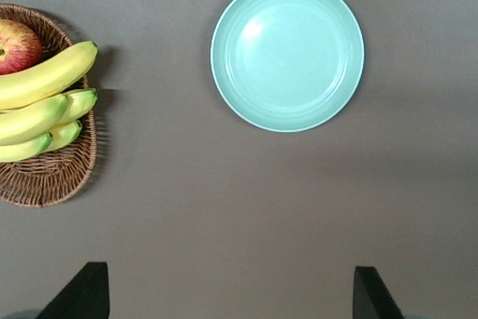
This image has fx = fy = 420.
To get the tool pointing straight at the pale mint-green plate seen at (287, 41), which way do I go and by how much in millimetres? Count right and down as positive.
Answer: [49, -149]
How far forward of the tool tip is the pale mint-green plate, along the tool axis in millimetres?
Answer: 405
